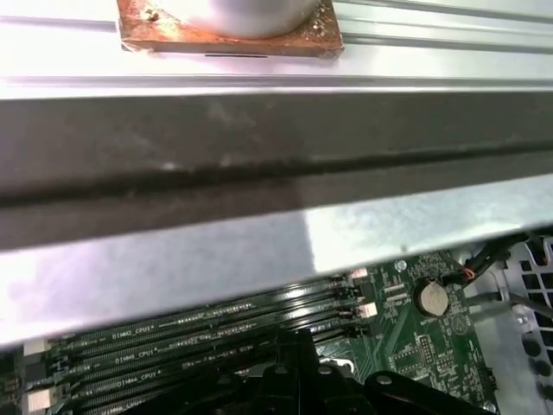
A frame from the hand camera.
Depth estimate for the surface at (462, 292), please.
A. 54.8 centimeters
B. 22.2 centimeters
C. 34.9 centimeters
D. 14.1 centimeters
B
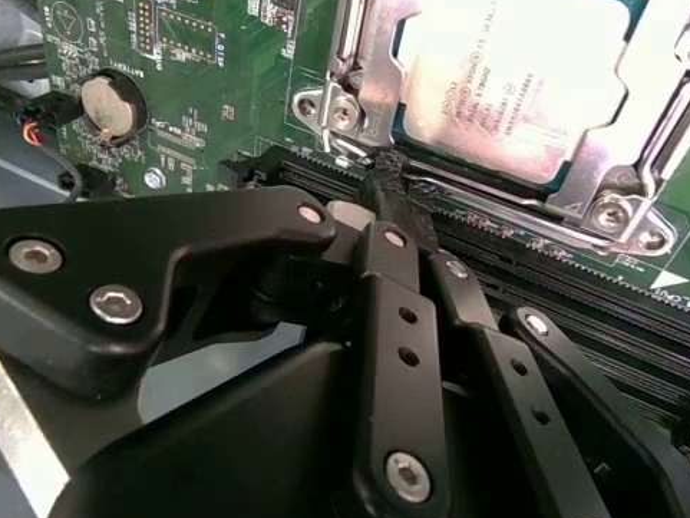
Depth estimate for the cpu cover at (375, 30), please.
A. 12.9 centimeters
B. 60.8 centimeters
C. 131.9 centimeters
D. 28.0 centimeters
A
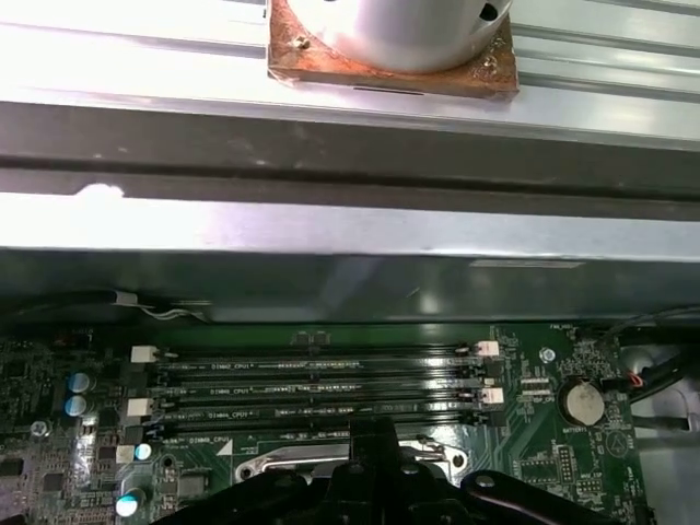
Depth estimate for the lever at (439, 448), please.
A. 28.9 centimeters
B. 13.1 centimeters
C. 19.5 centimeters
C
